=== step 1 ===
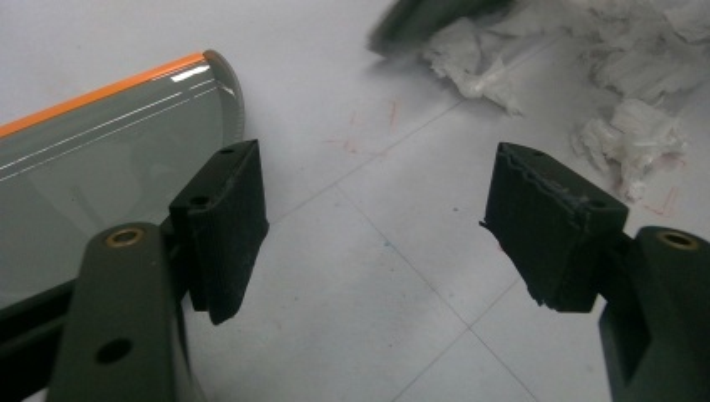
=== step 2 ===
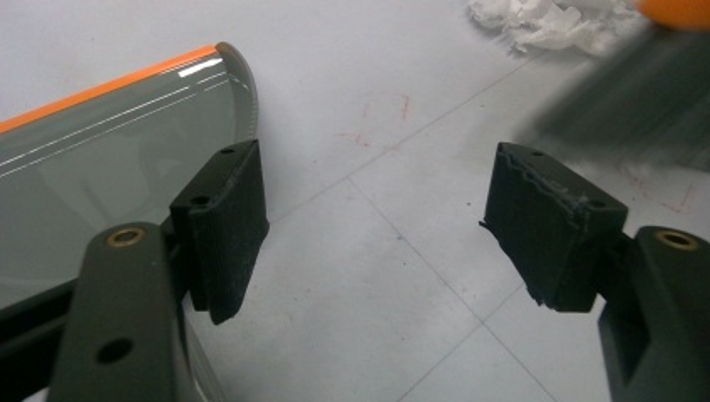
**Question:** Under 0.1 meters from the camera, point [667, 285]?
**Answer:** yes

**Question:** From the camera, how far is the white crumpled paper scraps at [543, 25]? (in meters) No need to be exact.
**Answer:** 0.25

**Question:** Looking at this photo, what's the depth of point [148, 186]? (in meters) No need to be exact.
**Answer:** 0.18

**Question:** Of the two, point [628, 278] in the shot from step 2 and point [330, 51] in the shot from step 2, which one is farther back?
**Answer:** point [330, 51] in the shot from step 2

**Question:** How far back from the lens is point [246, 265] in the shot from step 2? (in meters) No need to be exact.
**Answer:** 0.09

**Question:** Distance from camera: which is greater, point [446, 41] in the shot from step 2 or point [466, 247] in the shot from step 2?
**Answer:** point [446, 41] in the shot from step 2

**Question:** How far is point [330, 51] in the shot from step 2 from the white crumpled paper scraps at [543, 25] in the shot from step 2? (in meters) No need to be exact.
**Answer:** 0.15

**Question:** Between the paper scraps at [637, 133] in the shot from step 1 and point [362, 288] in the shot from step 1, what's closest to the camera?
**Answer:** point [362, 288] in the shot from step 1

